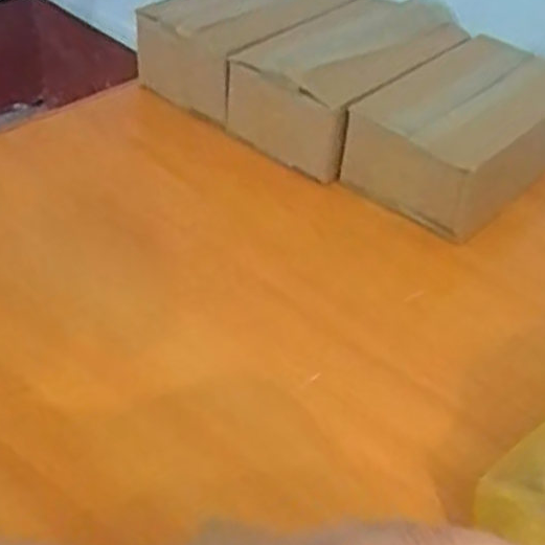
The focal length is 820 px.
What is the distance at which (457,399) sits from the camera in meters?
0.516

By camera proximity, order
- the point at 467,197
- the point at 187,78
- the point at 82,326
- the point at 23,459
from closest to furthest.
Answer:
the point at 23,459
the point at 82,326
the point at 467,197
the point at 187,78

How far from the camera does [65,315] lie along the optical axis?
0.562m

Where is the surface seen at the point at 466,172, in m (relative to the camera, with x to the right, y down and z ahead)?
(0.138, -0.071, 0.585)

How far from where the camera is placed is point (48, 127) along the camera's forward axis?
0.743 m

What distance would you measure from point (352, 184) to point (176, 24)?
22.2cm

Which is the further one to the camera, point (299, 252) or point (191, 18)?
point (191, 18)

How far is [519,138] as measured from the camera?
621mm

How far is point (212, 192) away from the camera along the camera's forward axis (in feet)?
2.093

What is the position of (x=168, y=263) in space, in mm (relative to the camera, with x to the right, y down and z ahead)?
(-73, -7, 583)

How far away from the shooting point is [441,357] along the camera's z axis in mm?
534

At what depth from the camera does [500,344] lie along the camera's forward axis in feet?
1.774

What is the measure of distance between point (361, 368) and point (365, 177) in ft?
0.645

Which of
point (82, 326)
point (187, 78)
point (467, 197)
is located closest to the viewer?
point (82, 326)

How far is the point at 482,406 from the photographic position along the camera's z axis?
0.512 meters

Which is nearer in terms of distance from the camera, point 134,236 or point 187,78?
point 134,236

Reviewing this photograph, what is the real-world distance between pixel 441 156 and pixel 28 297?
31.1 cm

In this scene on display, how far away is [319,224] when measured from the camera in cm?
61.5

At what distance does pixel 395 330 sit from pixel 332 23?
0.351 m

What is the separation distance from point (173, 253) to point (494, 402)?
0.243 metres

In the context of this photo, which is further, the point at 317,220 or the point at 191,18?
the point at 191,18

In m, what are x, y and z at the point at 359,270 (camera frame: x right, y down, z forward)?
(0.061, -0.001, 0.576)

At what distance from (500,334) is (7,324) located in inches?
13.08
